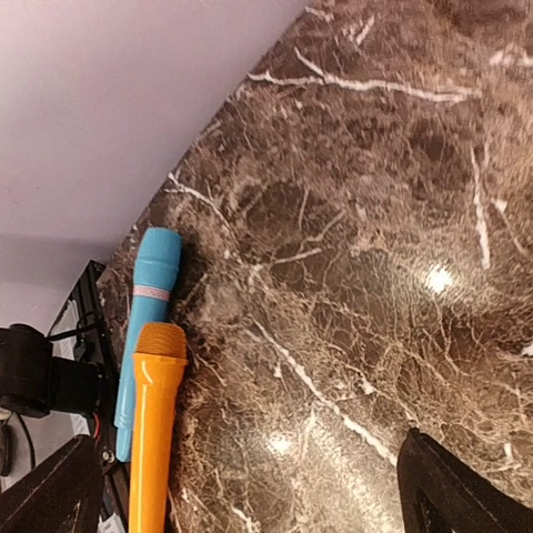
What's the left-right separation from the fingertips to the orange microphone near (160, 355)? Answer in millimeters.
That's 74 millimeters to the left.

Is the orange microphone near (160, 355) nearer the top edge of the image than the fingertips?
Yes.

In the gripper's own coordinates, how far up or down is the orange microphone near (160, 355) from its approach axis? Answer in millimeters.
Move the gripper 106 millimeters down.

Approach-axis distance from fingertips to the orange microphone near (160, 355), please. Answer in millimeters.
Close to 176 millimeters.

